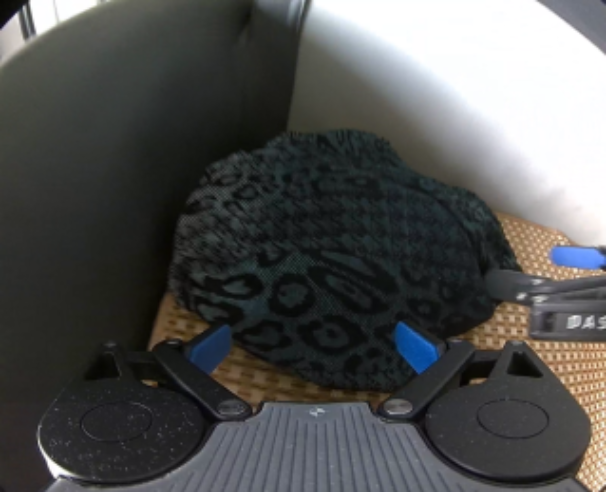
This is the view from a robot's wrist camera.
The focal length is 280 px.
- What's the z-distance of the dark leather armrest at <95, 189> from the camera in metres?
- About 0.142 metres.
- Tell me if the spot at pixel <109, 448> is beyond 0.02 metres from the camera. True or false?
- True.
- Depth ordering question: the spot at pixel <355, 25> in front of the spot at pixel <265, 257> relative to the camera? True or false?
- False.
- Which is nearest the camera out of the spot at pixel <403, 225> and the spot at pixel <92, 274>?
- The spot at pixel <92, 274>.
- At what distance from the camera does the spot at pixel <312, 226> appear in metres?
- About 0.200 metres.
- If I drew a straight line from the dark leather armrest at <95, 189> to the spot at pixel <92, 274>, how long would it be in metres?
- About 0.056 metres.
